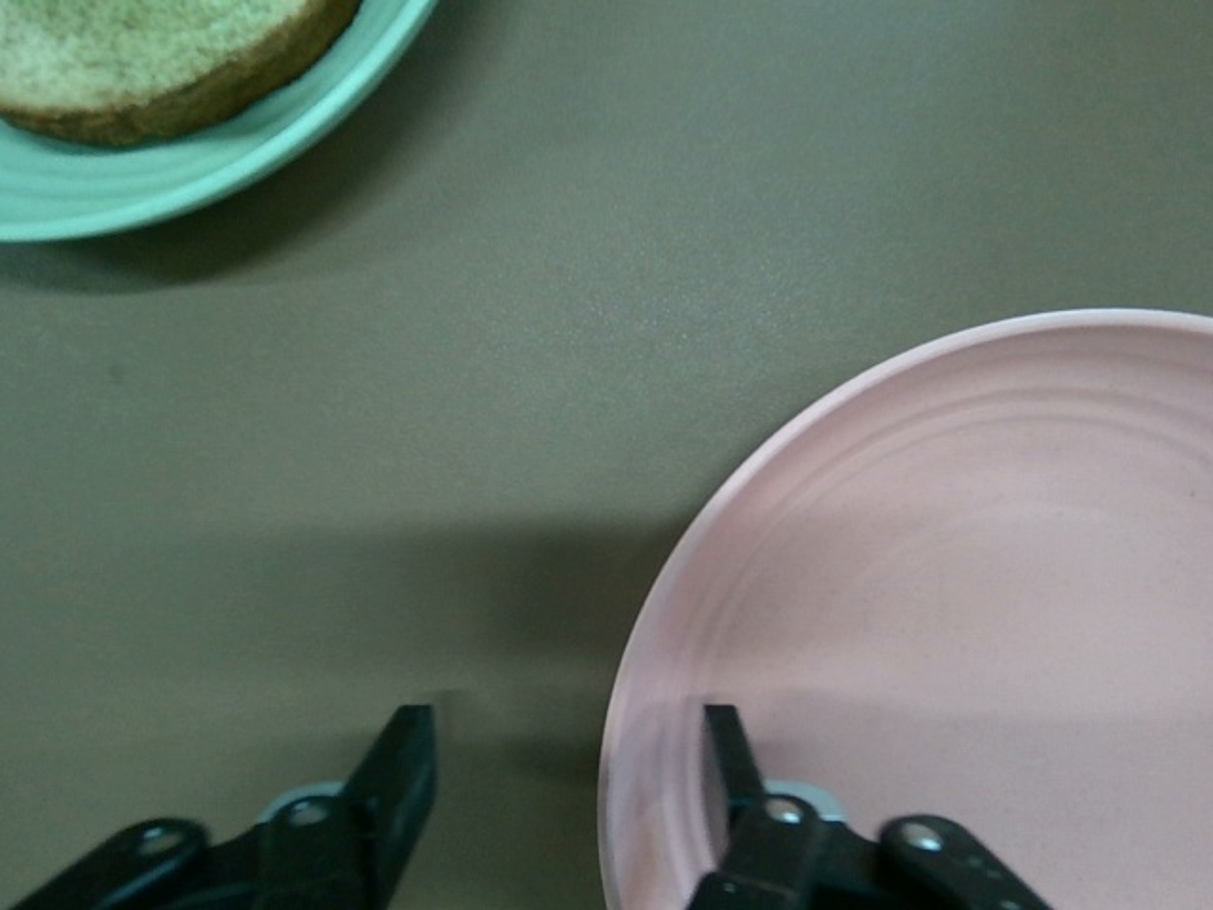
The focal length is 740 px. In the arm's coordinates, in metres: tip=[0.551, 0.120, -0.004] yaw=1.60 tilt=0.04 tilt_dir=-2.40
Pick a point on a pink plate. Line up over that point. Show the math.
Pink plate: pixel (944, 588)
Spot straight below the gripper: (568, 733)
Offset right in the image ≈ 0.085 m
Offset up in the image ≈ 0.033 m
Image right, in the arm's axes = (cos(yaw), sin(yaw)) = (cos(1.60), sin(1.60)) = (-0.029, 1.000)
Image up, in the arm's axes = (-sin(yaw), cos(yaw)) = (-1.000, -0.029)
Move = offset right × image right + offset up × image up = 0.085 × (-0.029, 1.000) + 0.033 × (-1.000, -0.029) = (-0.035, 0.084) m
Target = tip + move = (0.551, 0.120) + (-0.035, 0.084) = (0.516, 0.204) m
Length of the move = √((-0.035)² + 0.084²) = 0.091 m
Lined up before the move (within 0.02 m)? 0.091 ≥ 0.02, so no
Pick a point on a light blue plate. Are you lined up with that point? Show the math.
Light blue plate: pixel (65, 190)
Spot straight below the gripper: (568, 733)
Offset right in the image ≈ -0.104 m
Offset up in the image ≈ 0.122 m
Image right, in the arm's axes = (cos(yaw), sin(yaw)) = (cos(1.60), sin(1.60)) = (-0.029, 1.000)
Image up, in the arm's axes = (-sin(yaw), cos(yaw)) = (-1.000, -0.029)
Move = offset right × image right + offset up × image up = -0.104 × (-0.029, 1.000) + 0.122 × (-1.000, -0.029) = (-0.119, -0.108) m
Target = tip + move = (0.551, 0.120) + (-0.119, -0.108) = (0.432, 0.012) m
Length of the move = √((-0.119)² + (-0.108)²) = 0.161 m
Lined up (within 0.02 m)? 0.161 ≥ 0.02, so no
